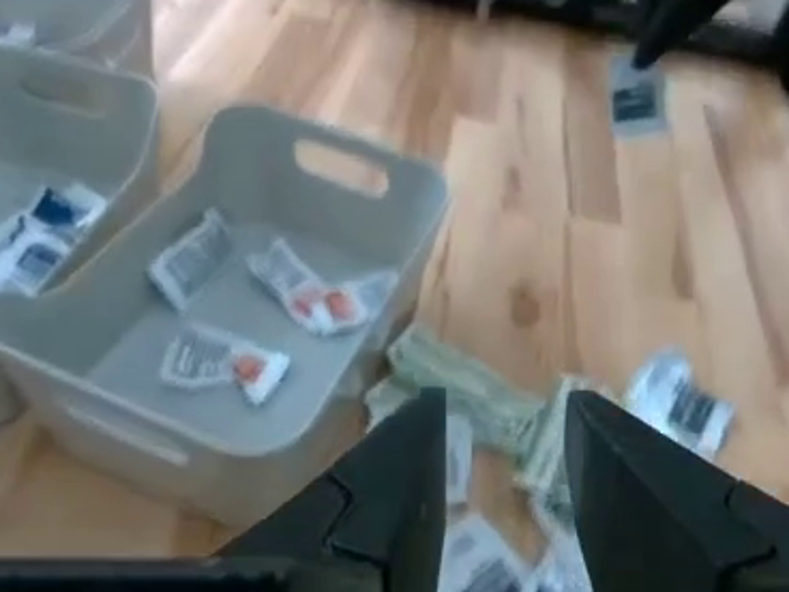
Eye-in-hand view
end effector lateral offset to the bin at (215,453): left: 9.1cm
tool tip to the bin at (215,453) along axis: 11.7cm
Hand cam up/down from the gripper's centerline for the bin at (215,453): down
